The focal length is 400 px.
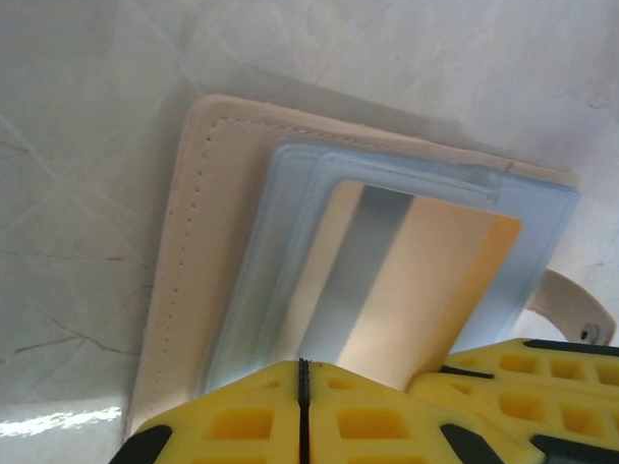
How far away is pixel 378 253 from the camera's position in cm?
10.0

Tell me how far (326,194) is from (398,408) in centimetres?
4.4

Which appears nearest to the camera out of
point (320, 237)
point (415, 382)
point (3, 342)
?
point (3, 342)

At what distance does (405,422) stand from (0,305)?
2.73 inches

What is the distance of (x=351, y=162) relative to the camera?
8.8 centimetres

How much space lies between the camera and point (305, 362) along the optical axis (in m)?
0.086

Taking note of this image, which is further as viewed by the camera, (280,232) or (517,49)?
(517,49)

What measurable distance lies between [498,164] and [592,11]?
50 mm

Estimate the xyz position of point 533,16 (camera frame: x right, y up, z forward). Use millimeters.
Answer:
(58, 56, 104)

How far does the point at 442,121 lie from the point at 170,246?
7.4 cm

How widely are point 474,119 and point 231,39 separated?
7.3cm

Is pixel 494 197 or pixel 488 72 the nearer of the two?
pixel 488 72

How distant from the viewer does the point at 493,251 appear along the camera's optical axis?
0.108 m

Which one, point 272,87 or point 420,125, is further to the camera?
point 420,125

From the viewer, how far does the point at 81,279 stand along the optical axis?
70mm

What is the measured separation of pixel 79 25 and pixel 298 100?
38 millimetres

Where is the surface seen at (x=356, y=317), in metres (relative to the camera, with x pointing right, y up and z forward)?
(0.013, -0.023, 0.107)

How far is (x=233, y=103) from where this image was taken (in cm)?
7.0

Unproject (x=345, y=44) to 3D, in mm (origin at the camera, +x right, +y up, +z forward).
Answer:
(7, 37, 78)

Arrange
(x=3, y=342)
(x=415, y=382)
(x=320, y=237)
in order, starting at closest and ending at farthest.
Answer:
1. (x=3, y=342)
2. (x=320, y=237)
3. (x=415, y=382)

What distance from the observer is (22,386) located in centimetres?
7.3

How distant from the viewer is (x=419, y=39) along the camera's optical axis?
0.286 feet

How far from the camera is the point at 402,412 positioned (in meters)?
0.067
